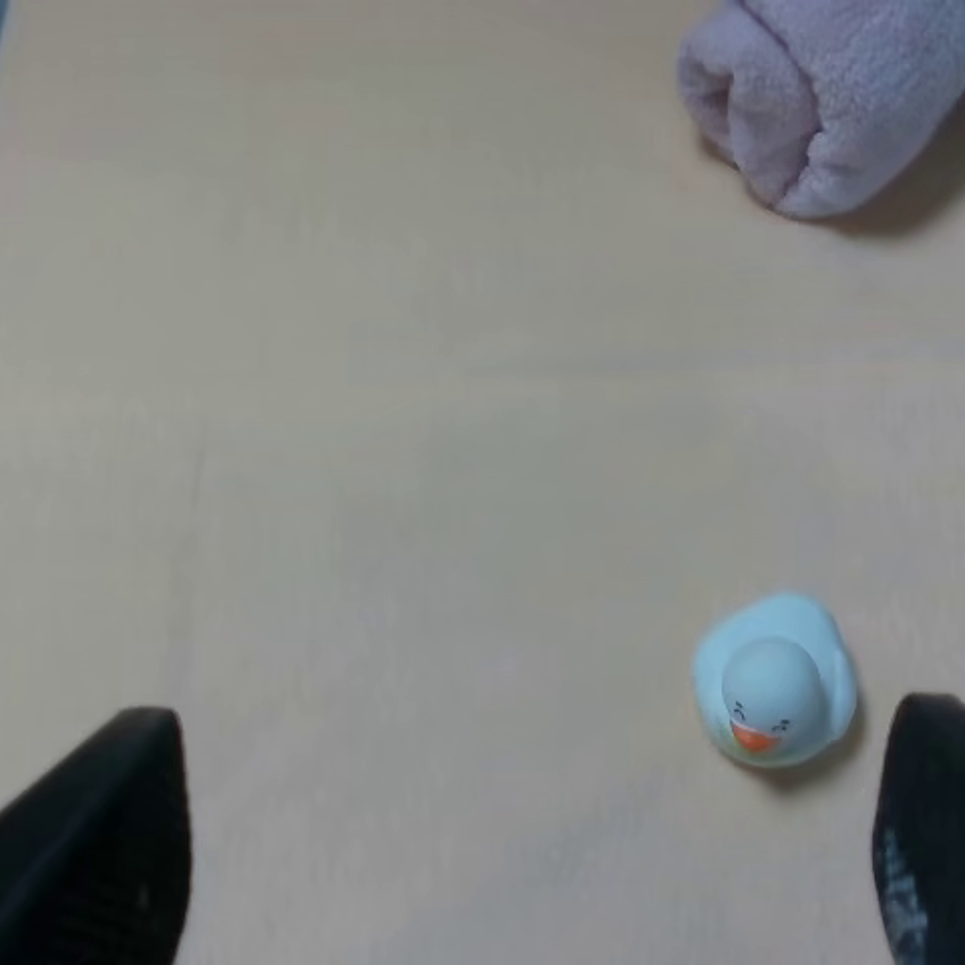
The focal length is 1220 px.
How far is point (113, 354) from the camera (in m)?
0.451
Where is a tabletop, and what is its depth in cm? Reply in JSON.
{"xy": [334, 403], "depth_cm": 43.5}
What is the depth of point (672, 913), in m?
0.340
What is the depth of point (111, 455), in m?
0.429
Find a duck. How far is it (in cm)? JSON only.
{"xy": [775, 680], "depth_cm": 33.4}
